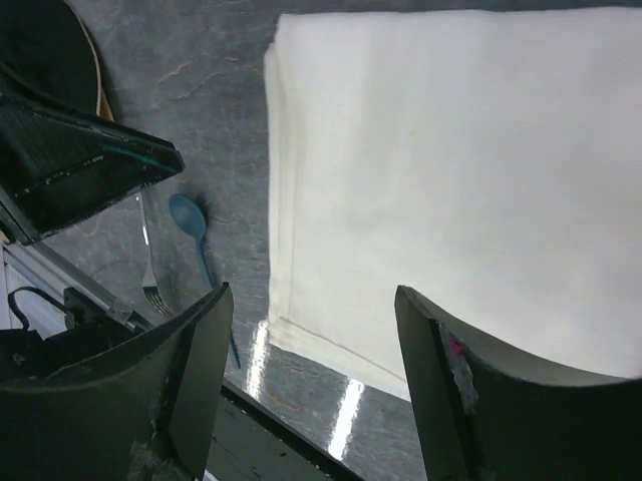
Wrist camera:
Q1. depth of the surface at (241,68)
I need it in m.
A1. Somewhere near 0.303 m.

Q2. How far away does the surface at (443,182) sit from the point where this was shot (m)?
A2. Around 0.238 m.

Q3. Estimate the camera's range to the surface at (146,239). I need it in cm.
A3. About 41.4 cm.

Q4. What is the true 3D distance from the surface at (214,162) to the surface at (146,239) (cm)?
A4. Approximately 13.5 cm.

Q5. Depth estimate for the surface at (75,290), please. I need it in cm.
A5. Around 53.5 cm.

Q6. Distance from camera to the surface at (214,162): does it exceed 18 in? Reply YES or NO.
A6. NO

